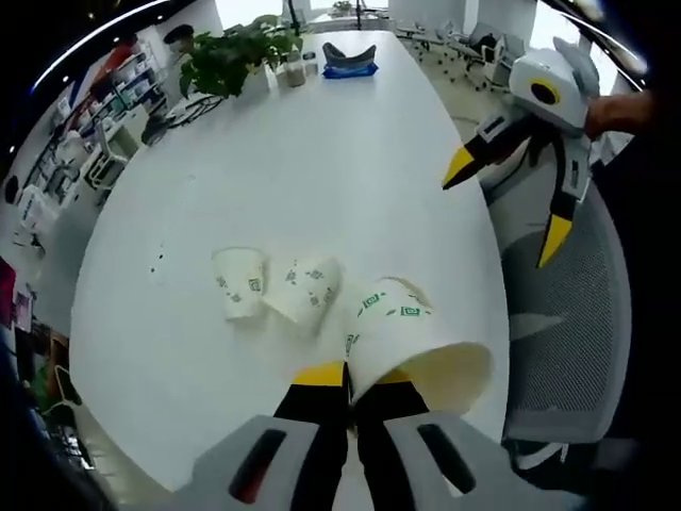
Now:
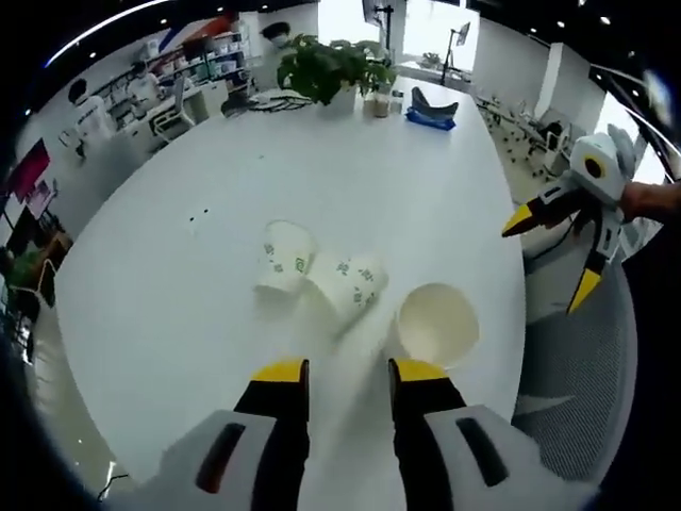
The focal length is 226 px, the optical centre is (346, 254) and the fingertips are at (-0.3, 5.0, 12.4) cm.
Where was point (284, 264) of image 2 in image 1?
[240, 292]
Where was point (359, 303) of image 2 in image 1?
[318, 305]
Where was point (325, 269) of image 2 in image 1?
[278, 281]
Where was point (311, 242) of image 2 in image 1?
[259, 257]
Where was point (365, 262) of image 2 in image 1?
[311, 263]
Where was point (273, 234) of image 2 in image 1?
[221, 266]
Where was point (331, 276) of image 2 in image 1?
[284, 289]
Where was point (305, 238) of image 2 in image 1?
[253, 258]
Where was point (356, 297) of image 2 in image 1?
[313, 300]
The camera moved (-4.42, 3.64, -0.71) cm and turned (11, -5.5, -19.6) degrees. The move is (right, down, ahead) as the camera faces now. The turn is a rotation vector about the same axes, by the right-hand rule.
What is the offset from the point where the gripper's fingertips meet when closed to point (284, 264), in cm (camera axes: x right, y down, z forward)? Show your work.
In image 1: (240, 292)
Lens distortion: too large to triangulate
Depth by eye ≈ 24.3 cm
Right of the camera = (x − centre x) × depth ÷ focal length = (284 − 346) × 24.3 ÷ 226 = -6.7 cm
Down from the camera = (y − centre y) × depth ÷ focal length = (264 − 254) × 24.3 ÷ 226 = 1.1 cm
Offset = (right, down, depth) − fingertips = (-6.7, 1.1, 24.3) − (-0.3, 5.0, 12.4) = (-6.4, -3.9, 11.9) cm
Would the fingertips close on that exact spot? no
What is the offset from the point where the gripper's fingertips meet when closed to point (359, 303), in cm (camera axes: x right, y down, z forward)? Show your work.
In image 1: (318, 305)
Lens distortion: small
Corrected for the turn = (318, 305) rotated by (-11, 5.5, 19.6) degrees = (315, 342)
Disparity in x = 315 − 359 = -44 px
Pixels from centre = 315 − 346 = -31 px
Depth = (focal length × move right − pixels from centre × move ahead) ÷ disparity = (226 × (-4.42) − (-31) × (-0.71)) ÷ (-44) = (-998.92 − 22.01) ÷ (-44) = -1020.93 ÷ (-44) = 23.2 cm
Right of the camera ≈ 1.3 cm
Down from the camera ≈ 5.2 cm
Offset = (right, down, depth) − fingertips = (1.3, 5.2, 23.2) − (-0.3, 5.0, 12.4) = (1.6, 0.2, 10.8) cm
Would the fingertips close on that exact spot? no
